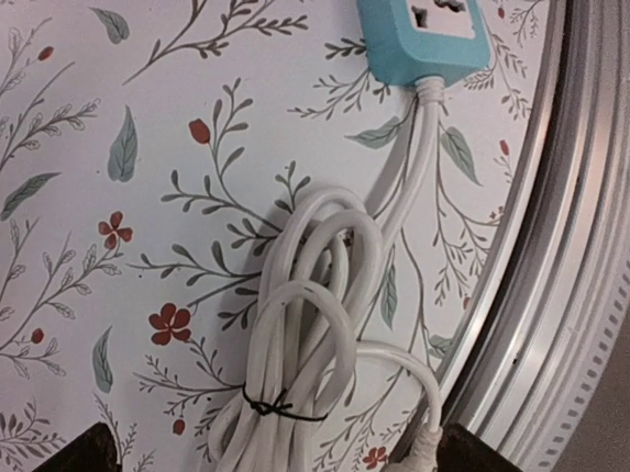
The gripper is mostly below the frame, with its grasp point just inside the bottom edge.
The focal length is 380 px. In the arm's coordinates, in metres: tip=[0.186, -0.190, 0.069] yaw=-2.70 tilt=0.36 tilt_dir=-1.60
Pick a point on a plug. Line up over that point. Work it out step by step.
Plug: at (418, 38)
Where the gripper would land: (255, 379)
Offset right in the image ≈ 0.065 m
Offset up in the image ≈ 0.137 m
Image right, in the arm's axes = (cos(yaw), sin(yaw)) = (cos(-2.70), sin(-2.70)) = (-0.904, -0.427)
Image up, in the arm's axes = (-sin(yaw), cos(yaw)) = (0.427, -0.904)
Move = offset right × image right + offset up × image up = 0.065 × (-0.904, -0.427) + 0.137 × (0.427, -0.904) = (0.000, -0.152) m
New position = tip + move = (0.186, -0.190) + (0.000, -0.152) = (0.186, -0.342) m
Distance to move = √(0.000² + (-0.152)²) = 0.152 m
Lined up already (within 0.02 m)? 0.152 ≥ 0.02, so no
